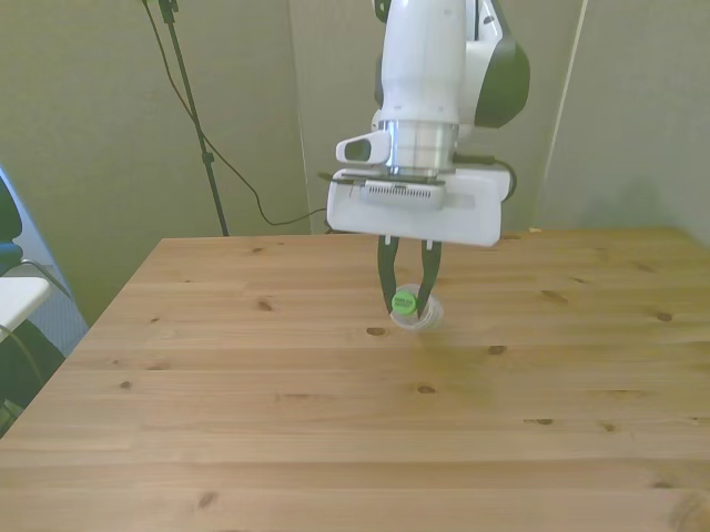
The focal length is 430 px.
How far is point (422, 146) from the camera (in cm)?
44.3
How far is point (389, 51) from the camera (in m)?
0.44
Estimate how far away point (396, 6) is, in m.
0.43
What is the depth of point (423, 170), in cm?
46.4
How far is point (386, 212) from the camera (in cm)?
49.7
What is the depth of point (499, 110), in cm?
50.8
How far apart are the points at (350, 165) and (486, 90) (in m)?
0.18
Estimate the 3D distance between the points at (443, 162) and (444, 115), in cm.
4.6
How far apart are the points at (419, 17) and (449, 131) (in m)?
0.11
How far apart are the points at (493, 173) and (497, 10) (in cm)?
27.3
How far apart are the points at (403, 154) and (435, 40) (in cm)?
11.0
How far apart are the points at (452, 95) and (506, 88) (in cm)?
9.1
